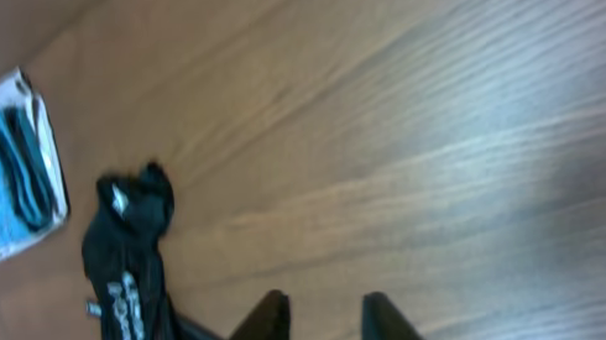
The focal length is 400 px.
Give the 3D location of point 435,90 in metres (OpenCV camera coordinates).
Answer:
(0.127, -0.076, 0.376)

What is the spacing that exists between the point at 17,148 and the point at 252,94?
447 mm

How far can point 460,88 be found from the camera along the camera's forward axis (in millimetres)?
364

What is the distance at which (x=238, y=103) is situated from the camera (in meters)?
0.498

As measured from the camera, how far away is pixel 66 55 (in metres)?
0.668

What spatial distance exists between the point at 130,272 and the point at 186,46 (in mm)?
340

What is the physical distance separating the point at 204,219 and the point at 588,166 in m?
0.442

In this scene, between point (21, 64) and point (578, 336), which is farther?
point (21, 64)

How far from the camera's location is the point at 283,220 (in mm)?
485

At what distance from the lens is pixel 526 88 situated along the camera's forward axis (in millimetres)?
336

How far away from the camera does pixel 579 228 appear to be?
1.073 ft

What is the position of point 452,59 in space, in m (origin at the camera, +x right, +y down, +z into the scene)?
(0.139, -0.103, 0.364)

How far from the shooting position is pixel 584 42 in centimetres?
31.0

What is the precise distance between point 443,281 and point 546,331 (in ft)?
0.319

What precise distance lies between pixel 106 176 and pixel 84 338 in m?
0.317

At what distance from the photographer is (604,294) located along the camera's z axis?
323 millimetres

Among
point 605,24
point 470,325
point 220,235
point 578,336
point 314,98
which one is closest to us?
point 605,24

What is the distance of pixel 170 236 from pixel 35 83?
0.397m

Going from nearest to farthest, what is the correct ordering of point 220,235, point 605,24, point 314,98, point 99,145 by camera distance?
point 605,24 < point 314,98 < point 220,235 < point 99,145

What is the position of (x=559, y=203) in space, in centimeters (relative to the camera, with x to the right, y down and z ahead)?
(22.1, 2.9, 33.3)

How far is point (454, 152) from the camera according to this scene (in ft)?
1.226

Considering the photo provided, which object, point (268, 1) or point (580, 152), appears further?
point (268, 1)

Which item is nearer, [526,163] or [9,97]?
[526,163]
